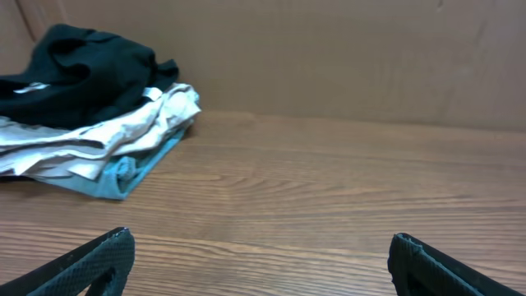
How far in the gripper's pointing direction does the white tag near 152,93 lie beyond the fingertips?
35.6cm
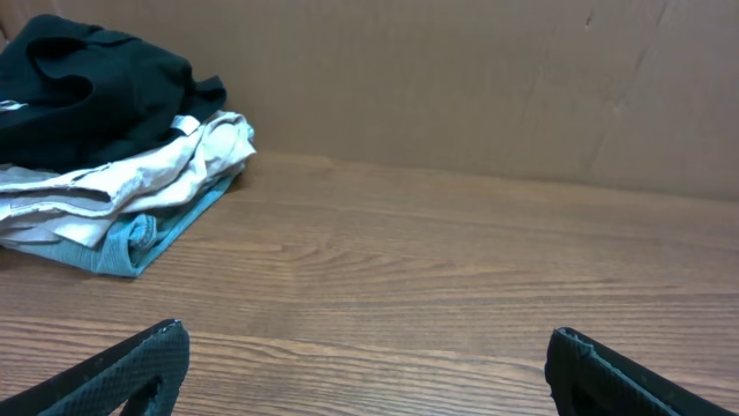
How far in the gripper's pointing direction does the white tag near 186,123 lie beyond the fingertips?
34.9cm
